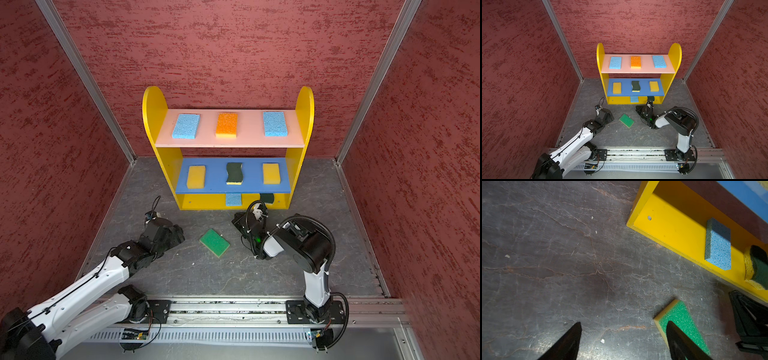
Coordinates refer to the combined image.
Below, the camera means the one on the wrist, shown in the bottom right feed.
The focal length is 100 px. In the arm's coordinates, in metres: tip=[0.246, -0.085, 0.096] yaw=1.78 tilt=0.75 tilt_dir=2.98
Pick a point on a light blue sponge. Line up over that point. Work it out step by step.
Light blue sponge: at (717, 246)
Where the gripper would land: (608, 311)
Error right in the image ≈ 0.275 m
Error up in the image ≈ 0.140 m
Image right, in the arm's axes = (cos(yaw), sin(yaw)) = (cos(1.78), sin(1.78)) = (-0.208, 0.978)
Image up, in the arm's axes = (-sin(yaw), cos(yaw)) = (-0.978, -0.208)
Move = error right * image right + error up * image up = 0.275 * (-0.208, 0.978) + 0.140 * (-0.978, -0.208) = (-0.194, 0.240) m
Goal = tip + move = (0.246, -0.085) + (-0.194, 0.240) = (0.052, 0.155) m
Length of the move = sqrt((-0.194)^2 + 0.240^2) = 0.309 m
Lined up to begin with (within 0.02 m)? 0.309 >= 0.02, so no
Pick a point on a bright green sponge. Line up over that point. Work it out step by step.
Bright green sponge: at (682, 319)
Where the gripper would land: (608, 311)
Error right in the image ≈ 0.140 m
Error up in the image ≈ -0.018 m
Image right, in the arm's axes = (cos(yaw), sin(yaw)) = (cos(1.78), sin(1.78)) = (-0.208, 0.978)
Image up, in the arm's axes = (-sin(yaw), cos(yaw)) = (-0.978, -0.208)
Move = error right * image right + error up * image up = 0.140 * (-0.208, 0.978) + (-0.018) * (-0.978, -0.208) = (-0.012, 0.141) m
Goal = tip + move = (0.246, -0.085) + (-0.012, 0.141) = (0.234, 0.056) m
Length of the move = sqrt((-0.012)^2 + 0.141^2) = 0.142 m
Lined up to begin with (within 0.02 m)? 0.142 >= 0.02, so no
